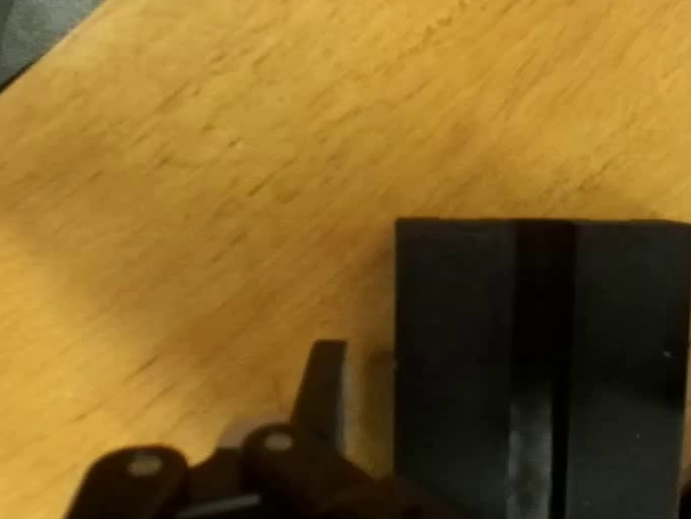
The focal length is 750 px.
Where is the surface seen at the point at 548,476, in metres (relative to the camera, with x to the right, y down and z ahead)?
(0.046, 0.049, 0.165)

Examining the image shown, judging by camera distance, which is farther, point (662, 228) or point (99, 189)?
point (99, 189)

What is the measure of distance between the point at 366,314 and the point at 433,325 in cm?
2.3

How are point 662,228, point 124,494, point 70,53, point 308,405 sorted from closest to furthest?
point 124,494 < point 308,405 < point 662,228 < point 70,53

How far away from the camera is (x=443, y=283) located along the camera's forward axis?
15.4cm

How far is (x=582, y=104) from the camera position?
0.163 metres

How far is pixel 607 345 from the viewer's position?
152 mm

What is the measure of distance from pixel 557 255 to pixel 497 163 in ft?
0.083

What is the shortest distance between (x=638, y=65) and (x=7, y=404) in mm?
165

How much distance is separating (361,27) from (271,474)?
10.0 cm

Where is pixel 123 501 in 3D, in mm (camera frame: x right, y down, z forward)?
(-29, 32, 101)

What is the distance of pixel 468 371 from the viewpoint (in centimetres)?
15.5

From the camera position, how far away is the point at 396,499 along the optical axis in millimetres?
93

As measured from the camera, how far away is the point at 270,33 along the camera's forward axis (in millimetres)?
166

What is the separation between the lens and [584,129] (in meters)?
0.164

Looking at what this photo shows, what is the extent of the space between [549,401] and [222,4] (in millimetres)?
113

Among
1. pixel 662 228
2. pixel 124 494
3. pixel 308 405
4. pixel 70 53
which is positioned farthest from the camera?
pixel 70 53

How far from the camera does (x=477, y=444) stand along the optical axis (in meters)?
0.157

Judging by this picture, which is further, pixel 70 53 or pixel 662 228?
pixel 70 53

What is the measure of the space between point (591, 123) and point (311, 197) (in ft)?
0.215

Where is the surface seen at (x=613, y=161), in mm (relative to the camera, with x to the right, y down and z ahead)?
(61, -22, 165)

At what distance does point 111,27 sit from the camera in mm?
168
